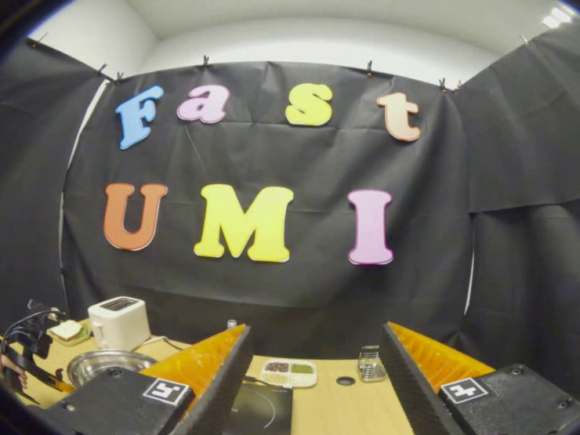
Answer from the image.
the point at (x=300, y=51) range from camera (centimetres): 113.2
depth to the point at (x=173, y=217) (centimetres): 94.1
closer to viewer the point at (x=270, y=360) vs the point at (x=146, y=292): point at (x=270, y=360)
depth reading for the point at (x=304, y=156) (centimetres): 98.4
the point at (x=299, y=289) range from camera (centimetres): 88.4
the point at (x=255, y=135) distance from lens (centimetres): 101.1
